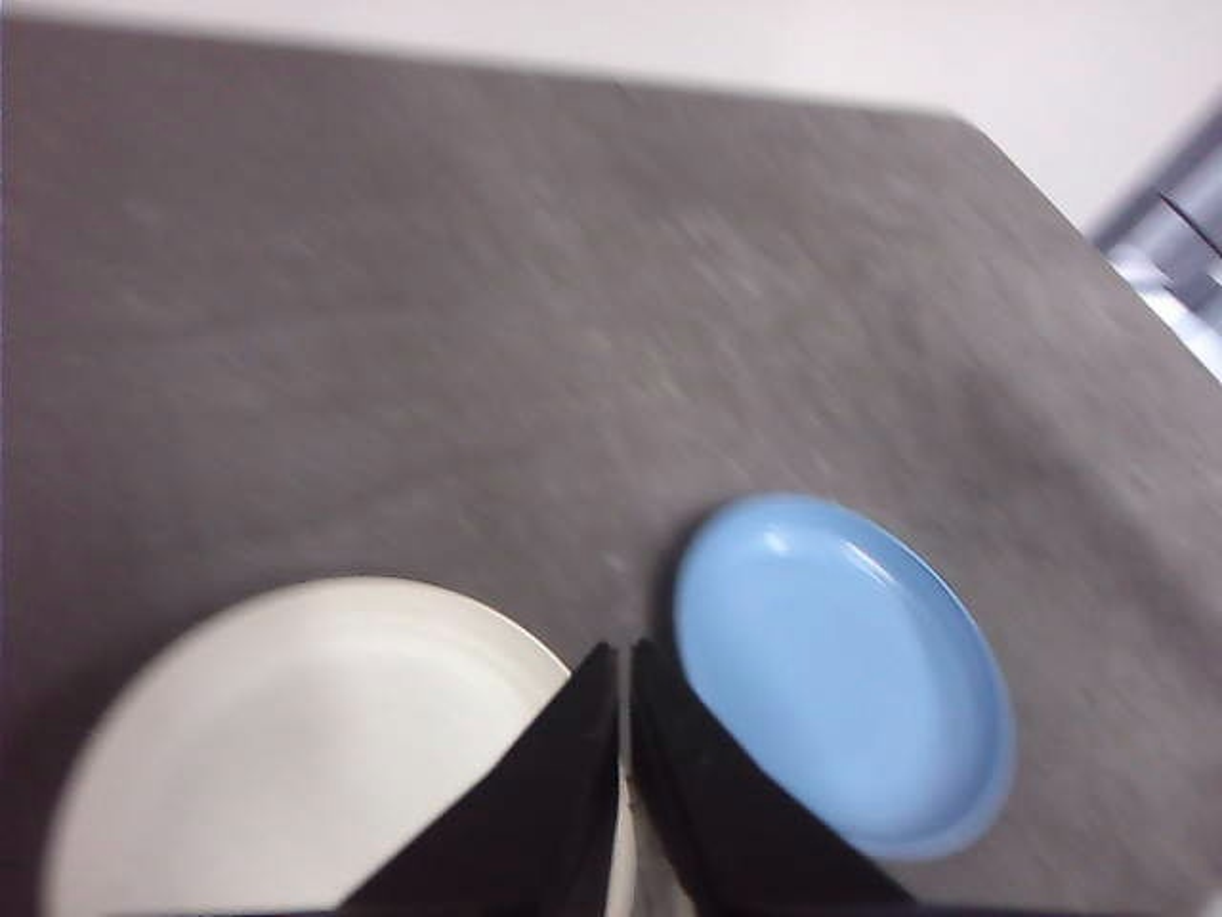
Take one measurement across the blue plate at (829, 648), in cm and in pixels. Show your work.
True size ≈ 20.5 cm
Opposite edges: (705, 526), (995, 817)
Size in the image = √((995 − 705)² + (817 − 526)²) = 411 px
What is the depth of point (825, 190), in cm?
83.2
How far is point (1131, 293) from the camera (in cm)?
97.4
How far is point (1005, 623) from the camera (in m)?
0.561
